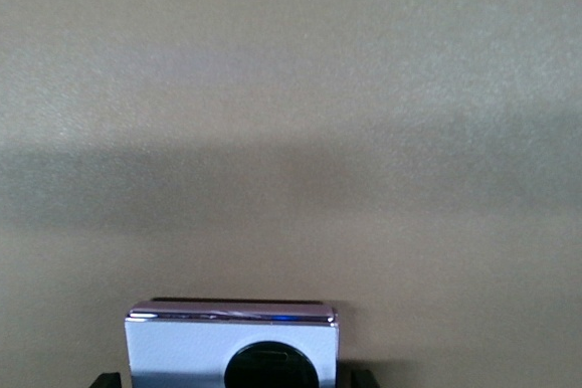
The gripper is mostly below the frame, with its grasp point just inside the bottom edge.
- Looking through the wrist camera, do I go up or down to face the phone at column 234, row 375 head-on?
- up
- From where this photo was taken, how far away is the phone at column 234, row 375?
- roughly 132 mm
